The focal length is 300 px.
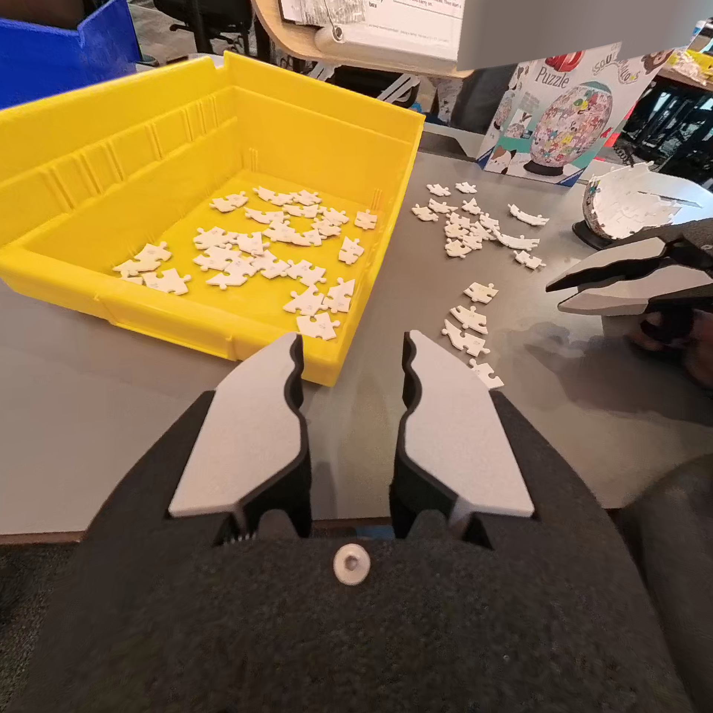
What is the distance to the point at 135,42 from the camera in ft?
1.570

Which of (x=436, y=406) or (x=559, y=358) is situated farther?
(x=559, y=358)

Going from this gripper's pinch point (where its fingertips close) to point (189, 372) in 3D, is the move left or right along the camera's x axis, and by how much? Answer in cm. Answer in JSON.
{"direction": "left", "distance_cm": 11.1}

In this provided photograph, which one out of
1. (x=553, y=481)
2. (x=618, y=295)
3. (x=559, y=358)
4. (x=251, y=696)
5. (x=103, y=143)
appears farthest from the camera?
(x=559, y=358)

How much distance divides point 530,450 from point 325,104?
1.244 feet

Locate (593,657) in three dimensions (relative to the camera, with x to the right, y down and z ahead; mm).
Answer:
(32, 40, 40)

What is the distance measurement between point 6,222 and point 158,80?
16.0 centimetres

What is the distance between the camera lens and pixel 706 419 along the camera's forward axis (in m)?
0.267

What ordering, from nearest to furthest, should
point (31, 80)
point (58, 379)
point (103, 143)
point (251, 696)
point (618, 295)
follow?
point (251, 696) → point (58, 379) → point (103, 143) → point (618, 295) → point (31, 80)

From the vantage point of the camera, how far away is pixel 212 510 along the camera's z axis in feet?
0.199

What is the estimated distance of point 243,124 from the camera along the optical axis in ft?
1.107

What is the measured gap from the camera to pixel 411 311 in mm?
278

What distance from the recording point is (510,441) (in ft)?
0.247

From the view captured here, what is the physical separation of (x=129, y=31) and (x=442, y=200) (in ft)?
1.753

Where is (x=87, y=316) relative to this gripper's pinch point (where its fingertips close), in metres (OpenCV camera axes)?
(-0.189, -0.018, 0.068)

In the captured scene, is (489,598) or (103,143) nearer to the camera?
(489,598)

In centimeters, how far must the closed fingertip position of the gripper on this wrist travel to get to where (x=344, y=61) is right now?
38.2

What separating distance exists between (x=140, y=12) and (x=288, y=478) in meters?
5.300

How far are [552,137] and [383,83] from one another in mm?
1520

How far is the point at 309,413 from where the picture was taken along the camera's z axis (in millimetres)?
199

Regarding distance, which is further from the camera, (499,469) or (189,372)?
(189,372)

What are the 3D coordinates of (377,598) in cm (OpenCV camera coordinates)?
(0.3, 3.7, 4.5)

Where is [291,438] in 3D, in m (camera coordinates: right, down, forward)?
(-0.016, 0.021, 0.076)

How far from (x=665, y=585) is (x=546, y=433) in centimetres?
9.5

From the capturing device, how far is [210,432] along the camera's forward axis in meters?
0.078

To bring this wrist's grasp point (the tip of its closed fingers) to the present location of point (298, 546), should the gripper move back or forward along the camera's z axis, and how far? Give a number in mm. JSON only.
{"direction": "back", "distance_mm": 92}

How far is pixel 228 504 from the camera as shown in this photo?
2.43 inches
